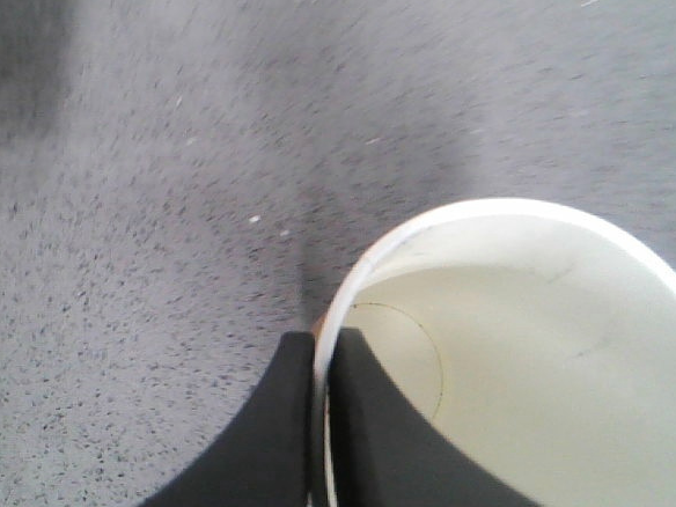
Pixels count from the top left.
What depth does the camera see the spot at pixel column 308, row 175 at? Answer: 29.8 centimeters
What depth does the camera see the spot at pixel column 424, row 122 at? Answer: 30.7 centimeters
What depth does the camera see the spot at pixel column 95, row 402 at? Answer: 26.8 centimeters
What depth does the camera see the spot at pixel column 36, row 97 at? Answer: 30.7 centimeters
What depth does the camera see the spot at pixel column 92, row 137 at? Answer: 30.1 centimeters
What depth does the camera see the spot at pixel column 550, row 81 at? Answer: 31.4 centimeters
